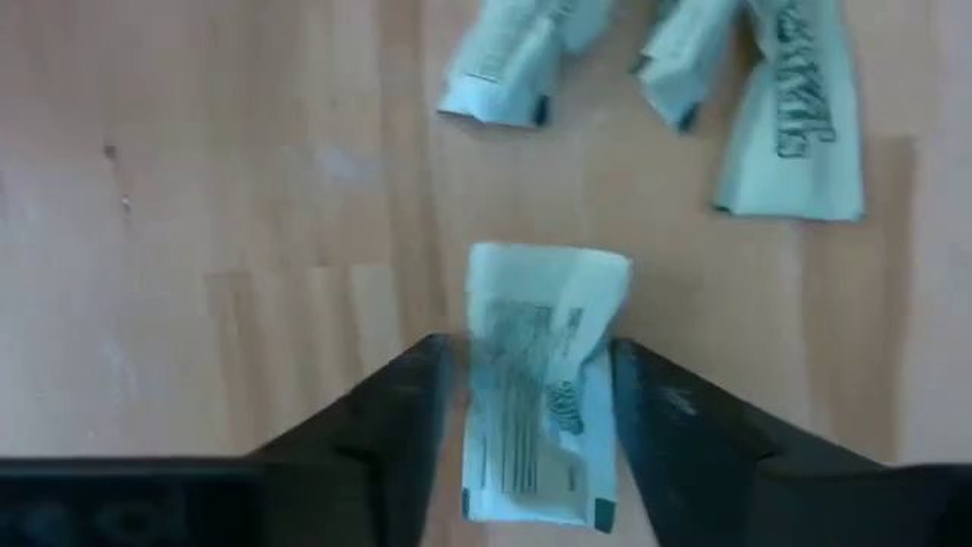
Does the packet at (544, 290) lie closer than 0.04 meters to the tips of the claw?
yes
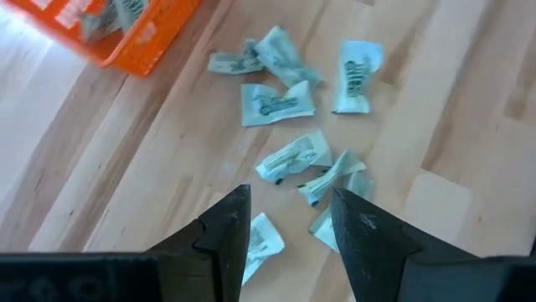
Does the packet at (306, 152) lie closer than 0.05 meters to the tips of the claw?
no
